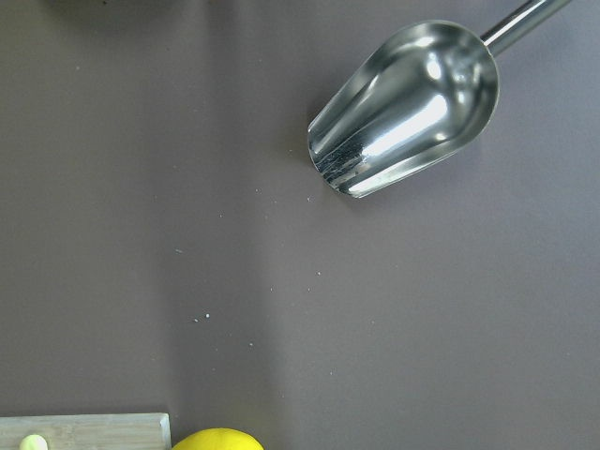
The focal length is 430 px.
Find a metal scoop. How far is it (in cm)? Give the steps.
Pixel: (408, 108)
Opposite edges: (393, 37), (484, 127)
Size in the image = sqrt((484 - 393)**2 + (127 - 37)**2) = 128 px
Physical size ~ 9.8 cm
Depth = focal length * physical size / size in the image = 430 * 9.8 / 128 = 32.9 cm
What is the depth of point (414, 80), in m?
0.331
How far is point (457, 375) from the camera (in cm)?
37.0
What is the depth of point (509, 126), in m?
0.355
